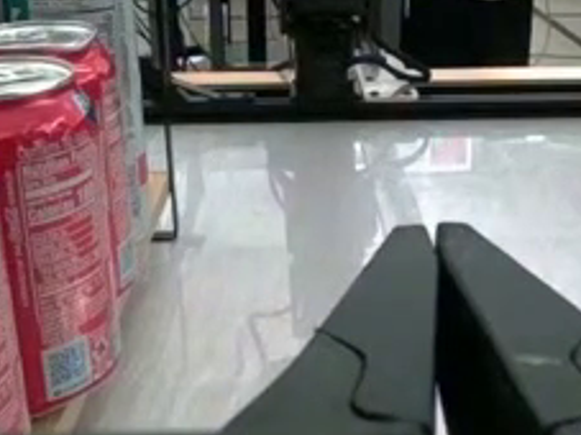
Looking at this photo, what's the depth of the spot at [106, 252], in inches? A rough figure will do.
13 inches from the camera.
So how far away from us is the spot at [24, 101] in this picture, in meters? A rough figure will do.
0.27 meters, roughly.
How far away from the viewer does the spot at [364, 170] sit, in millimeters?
Depth: 660 millimeters.
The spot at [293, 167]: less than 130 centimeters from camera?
Yes.
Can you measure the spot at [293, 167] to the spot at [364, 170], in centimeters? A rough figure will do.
Best guess: 6 centimeters.
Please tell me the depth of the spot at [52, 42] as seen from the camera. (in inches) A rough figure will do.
Roughly 13 inches.
